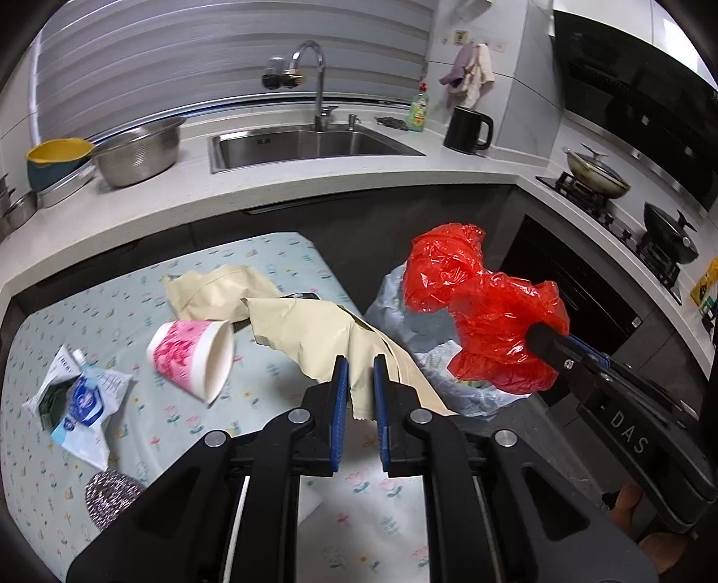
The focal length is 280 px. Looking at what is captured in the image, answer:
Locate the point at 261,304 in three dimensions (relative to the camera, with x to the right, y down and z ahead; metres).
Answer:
(-0.058, 0.008, 0.157)

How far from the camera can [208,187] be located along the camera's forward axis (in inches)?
16.89

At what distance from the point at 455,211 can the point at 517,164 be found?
0.48m

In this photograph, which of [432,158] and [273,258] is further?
[432,158]

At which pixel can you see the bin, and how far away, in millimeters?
(395, 309), 348 millimeters

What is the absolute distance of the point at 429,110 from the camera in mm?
1054

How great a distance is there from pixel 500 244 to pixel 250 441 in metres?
1.14

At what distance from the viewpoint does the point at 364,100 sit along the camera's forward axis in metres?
0.99

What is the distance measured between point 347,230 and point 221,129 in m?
0.62

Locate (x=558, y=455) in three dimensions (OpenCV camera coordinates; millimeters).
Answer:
(869, 724, 813)

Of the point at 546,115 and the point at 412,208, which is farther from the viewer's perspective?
the point at 546,115

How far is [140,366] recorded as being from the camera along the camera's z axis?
0.24 meters

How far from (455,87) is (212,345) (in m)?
1.17

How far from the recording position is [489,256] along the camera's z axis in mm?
1075

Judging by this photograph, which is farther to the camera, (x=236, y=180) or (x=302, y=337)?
(x=236, y=180)

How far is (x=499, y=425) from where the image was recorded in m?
0.95

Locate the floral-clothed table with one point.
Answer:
(112, 304)

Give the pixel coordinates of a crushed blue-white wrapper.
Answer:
[81, 399]

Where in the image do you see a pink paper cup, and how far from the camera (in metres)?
(193, 354), 0.220 metres

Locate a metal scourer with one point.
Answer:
(112,498)

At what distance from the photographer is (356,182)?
539mm

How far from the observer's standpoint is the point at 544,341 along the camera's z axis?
0.12 metres

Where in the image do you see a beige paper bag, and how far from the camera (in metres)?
(314, 327), 0.144 metres
